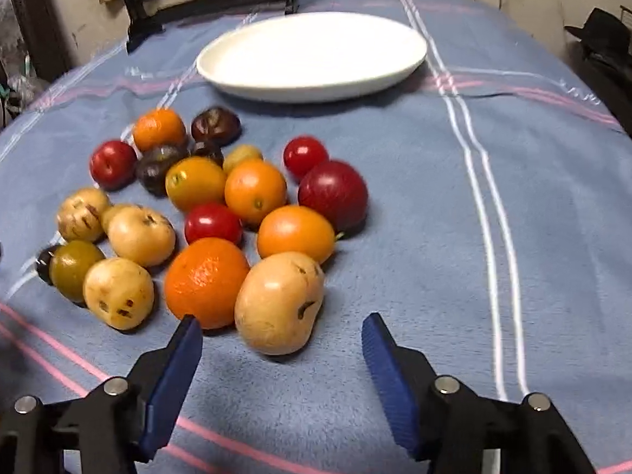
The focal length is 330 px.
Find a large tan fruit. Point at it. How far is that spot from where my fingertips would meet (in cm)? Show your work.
Where the fingertips would meet: at (286, 328), depth ≈ 12.9 cm
Large tan fruit: at (279, 302), depth ≈ 12.9 cm
Ahead = object depth − fingertip depth = 12.9 − 12.9 = 0.0 cm
Right of the fingertips ≈ -0.2 cm
Down from the fingertips ≈ -1.1 cm
Total distance = √(ahead² + right² + down²) = √(0.0² + (-0.2)² + (-1.1)²) = 1.1 cm
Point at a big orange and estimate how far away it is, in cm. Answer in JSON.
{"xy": [206, 280], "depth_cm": 14.6}
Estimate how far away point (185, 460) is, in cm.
11.2
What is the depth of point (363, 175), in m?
0.214
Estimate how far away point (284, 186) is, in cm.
19.4
